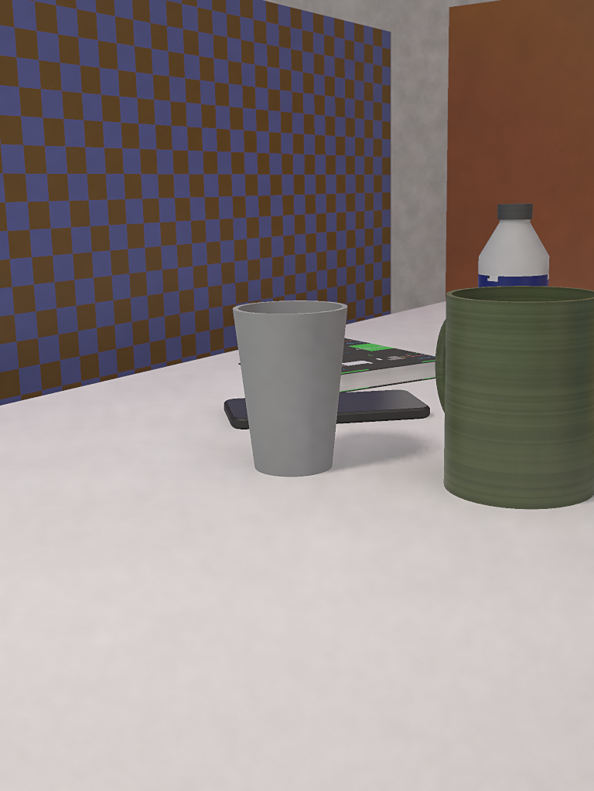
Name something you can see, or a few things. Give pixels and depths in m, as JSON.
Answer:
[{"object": "mug", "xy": [518, 395], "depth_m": 0.489}]

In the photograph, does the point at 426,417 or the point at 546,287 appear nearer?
the point at 546,287

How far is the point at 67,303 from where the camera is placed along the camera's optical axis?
972mm

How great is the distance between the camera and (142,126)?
40.70 inches

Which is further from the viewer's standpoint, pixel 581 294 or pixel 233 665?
pixel 581 294

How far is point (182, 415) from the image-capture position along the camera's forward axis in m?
0.725

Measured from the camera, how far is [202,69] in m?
1.103

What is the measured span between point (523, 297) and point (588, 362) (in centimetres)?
7.6

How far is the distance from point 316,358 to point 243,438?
129 millimetres

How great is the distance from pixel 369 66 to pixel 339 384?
3.134 ft

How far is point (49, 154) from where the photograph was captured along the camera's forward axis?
93.4 centimetres

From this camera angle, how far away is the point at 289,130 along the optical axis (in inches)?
49.35

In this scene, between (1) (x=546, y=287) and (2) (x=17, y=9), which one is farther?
(2) (x=17, y=9)

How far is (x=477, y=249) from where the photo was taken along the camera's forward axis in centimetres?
140.2

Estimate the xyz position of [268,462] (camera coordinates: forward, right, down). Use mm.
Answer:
(567, -17, 39)

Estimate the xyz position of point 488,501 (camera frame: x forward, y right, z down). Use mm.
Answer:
(507, 100, 56)

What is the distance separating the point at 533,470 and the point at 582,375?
5.4 centimetres

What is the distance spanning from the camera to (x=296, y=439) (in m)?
0.558
